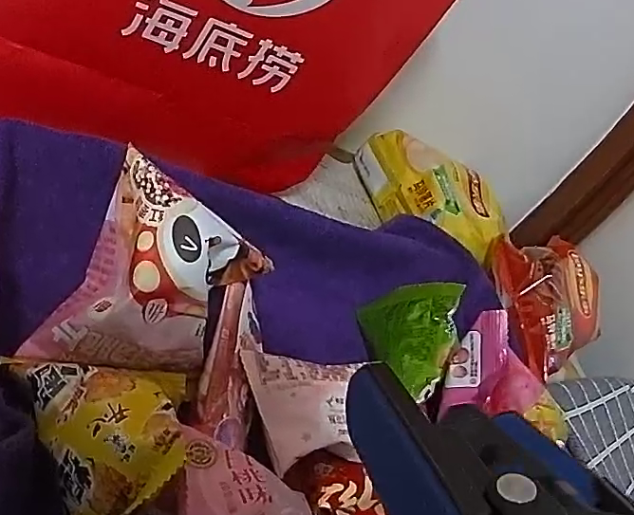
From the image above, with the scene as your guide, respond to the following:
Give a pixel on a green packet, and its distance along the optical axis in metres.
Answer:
(410, 332), 0.312 metres

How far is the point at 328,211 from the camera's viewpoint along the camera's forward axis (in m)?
0.43

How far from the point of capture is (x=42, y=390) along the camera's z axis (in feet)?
0.53

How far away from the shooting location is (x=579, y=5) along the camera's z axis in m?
0.49

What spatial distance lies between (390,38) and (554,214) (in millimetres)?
515

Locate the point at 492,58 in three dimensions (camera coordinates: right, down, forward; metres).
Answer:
(0.172, -0.177, 0.509)

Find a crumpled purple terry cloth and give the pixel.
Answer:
(7, 200)

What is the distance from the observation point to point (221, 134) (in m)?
0.32

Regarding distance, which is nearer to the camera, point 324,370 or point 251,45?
point 324,370

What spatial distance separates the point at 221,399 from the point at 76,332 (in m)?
0.06

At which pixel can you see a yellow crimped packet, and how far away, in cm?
[108, 436], 14.7 cm

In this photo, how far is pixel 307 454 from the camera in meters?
0.22

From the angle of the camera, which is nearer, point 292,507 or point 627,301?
point 292,507

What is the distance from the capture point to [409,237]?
416 millimetres

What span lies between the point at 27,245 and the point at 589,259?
0.71 metres

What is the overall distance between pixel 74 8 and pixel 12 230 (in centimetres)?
10.9

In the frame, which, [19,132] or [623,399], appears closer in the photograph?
[19,132]

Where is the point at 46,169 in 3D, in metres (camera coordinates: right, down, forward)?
(-0.115, -0.038, 0.228)

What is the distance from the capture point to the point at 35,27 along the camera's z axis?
0.763 ft

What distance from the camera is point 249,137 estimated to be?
328mm

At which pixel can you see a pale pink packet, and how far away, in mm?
(254, 512), 164 mm
